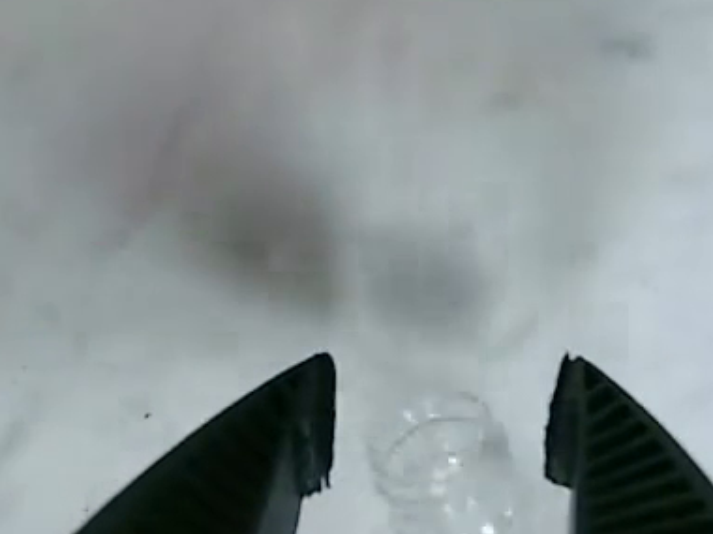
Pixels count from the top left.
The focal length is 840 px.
Tell me how far into the scene point (702, 516) sits, measured from the camera. Give it in centimetres.

about 9.4 centimeters

If I'm looking through this camera, how far away is point (571, 40) (centimetres)?

about 14.1 centimeters

need distance point (702, 516) to point (267, 77)
Give it in centimetres.

about 9.0 centimeters

Looking at this photo, is point (481, 381) or point (267, 77) farther from where the picture was taken?

point (481, 381)

how far is point (336, 199) from point (492, 227) in real life
Give it in centimetres.

about 2.8 centimeters

